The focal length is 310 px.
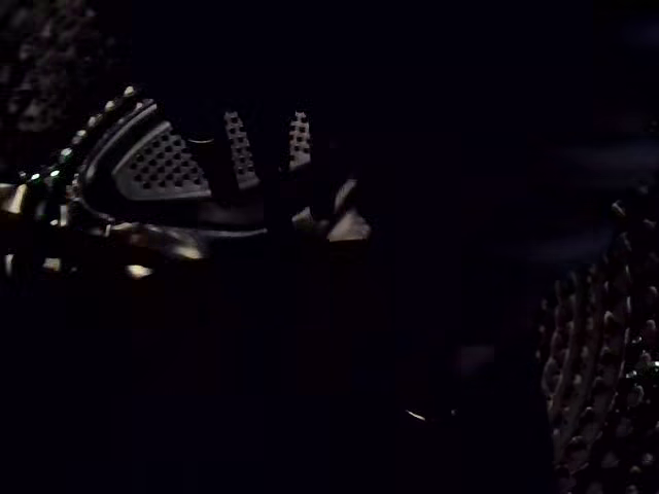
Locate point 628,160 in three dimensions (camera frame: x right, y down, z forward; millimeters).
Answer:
(46, -15, 48)

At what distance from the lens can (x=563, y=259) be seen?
7.1 centimetres

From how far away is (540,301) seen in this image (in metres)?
0.084

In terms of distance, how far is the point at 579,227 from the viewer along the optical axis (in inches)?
2.56

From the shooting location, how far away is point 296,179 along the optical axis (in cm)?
9.8

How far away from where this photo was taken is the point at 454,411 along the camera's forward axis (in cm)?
9.9

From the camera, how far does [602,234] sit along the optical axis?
6.5 centimetres

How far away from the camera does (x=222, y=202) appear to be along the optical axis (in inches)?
4.59

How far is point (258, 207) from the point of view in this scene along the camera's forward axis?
0.391 ft

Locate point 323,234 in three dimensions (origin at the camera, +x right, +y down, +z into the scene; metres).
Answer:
(-0.005, -0.008, 0.107)

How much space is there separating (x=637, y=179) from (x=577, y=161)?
11mm

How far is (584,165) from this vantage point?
0.051 metres

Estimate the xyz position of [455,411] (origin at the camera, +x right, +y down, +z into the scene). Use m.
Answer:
(0.037, 0.049, 0.099)
